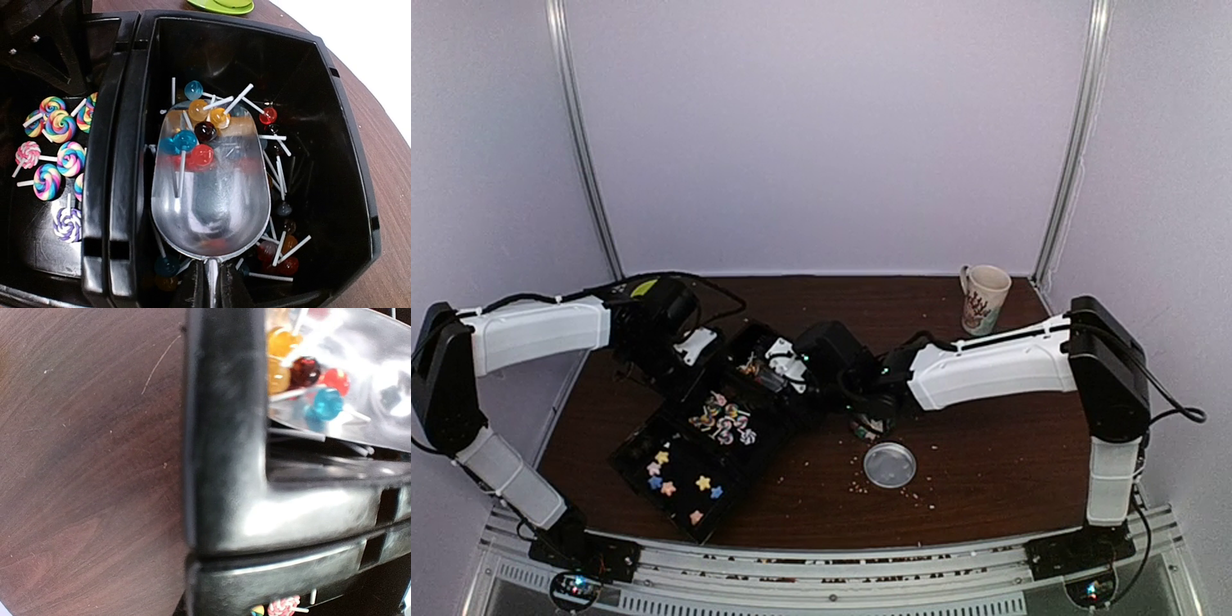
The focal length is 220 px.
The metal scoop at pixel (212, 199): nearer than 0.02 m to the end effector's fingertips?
nope

